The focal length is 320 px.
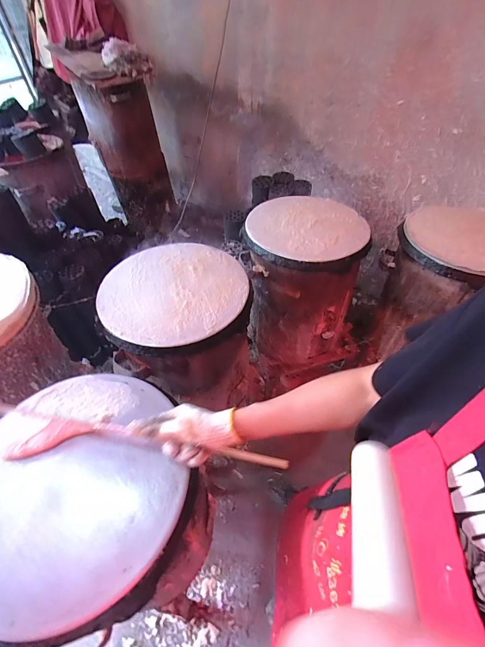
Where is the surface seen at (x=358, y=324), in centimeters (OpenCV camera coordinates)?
(68.8, 0.8, 188.2)

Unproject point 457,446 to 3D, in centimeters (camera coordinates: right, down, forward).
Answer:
(16.0, 9.2, 23.7)

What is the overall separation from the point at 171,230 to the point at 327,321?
1657 millimetres

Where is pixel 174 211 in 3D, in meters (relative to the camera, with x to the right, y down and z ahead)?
(-0.499, -0.826, 2.345)

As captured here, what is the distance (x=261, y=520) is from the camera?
123.3 centimetres

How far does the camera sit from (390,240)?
5.773 feet

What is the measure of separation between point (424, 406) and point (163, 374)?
63.7cm

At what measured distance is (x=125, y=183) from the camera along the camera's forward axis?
6.683ft

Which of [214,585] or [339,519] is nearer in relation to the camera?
[339,519]

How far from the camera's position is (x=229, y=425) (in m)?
0.453

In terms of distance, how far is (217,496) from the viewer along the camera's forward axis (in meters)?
1.260

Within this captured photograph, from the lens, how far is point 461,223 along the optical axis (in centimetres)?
103.9

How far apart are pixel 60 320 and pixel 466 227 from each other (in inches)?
61.63

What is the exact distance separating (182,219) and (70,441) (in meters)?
2.056

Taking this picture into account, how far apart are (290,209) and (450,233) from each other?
50.1 centimetres

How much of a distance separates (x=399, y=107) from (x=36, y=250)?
166.9cm

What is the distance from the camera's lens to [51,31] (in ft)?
6.601

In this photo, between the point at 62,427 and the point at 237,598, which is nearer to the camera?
the point at 62,427

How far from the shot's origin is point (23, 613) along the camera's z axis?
16.27 inches

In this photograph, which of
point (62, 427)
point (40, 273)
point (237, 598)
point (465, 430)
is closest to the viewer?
point (465, 430)

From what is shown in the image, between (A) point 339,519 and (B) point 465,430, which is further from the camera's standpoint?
(A) point 339,519

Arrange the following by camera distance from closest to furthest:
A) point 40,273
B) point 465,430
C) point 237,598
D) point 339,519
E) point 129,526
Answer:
point 465,430, point 339,519, point 129,526, point 237,598, point 40,273

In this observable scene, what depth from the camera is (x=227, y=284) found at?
83.9cm
